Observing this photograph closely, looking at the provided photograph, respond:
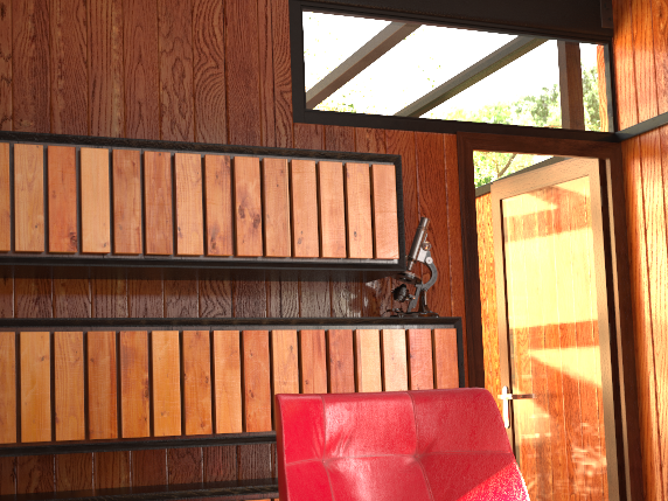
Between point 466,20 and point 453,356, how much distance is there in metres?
1.37

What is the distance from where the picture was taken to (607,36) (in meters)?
4.27

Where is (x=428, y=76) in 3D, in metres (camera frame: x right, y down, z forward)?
(0.35, -0.65, 3.94)

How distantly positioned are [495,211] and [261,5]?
1.60 m

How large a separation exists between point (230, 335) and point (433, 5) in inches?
62.8

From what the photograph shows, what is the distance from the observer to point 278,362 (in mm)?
3176

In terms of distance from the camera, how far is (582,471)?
422 centimetres

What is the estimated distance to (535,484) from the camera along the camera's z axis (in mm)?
4437

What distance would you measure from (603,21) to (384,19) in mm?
966

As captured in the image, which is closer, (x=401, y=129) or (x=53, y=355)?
(x=53, y=355)

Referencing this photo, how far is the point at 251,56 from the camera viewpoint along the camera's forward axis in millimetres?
3646

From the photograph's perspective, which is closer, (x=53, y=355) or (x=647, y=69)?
(x=53, y=355)

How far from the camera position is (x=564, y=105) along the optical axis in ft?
13.6

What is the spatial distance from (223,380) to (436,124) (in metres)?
1.37

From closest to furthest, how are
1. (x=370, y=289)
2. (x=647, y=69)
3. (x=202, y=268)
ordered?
(x=202, y=268) → (x=370, y=289) → (x=647, y=69)

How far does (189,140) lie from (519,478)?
1.72 metres

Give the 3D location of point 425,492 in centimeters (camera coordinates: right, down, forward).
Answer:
(22, 57, 243)

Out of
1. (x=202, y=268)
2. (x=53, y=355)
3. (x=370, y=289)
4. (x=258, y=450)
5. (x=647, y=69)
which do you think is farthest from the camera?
(x=647, y=69)

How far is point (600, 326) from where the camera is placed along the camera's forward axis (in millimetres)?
4170

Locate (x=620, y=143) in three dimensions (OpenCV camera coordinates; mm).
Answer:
(1148, -428, 4204)

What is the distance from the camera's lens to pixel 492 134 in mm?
3970

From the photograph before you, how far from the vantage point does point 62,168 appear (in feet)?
9.88

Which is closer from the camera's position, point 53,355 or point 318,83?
point 53,355
